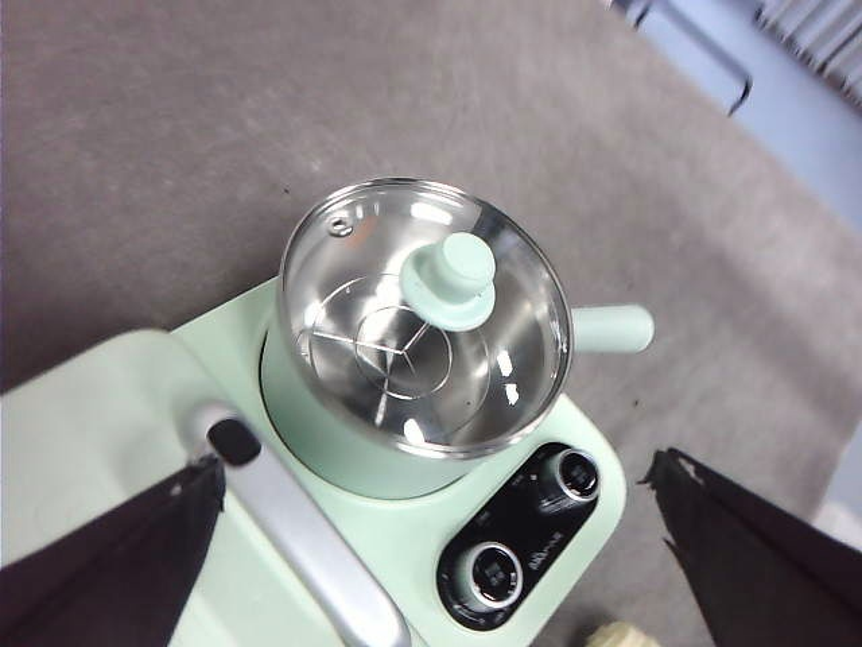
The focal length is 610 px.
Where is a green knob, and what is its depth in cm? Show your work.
Location: (450, 279)
Opposite edges: (447, 236), (447, 330)
Size in the image = 330 − 236 = 94 px
Real size ≈ 4.4 cm
Depth = focal length × real size / size in the image = 610 × 4.4 / 94 = 28.6 cm
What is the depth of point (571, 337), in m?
0.331
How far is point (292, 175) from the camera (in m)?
0.503
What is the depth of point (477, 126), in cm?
61.4
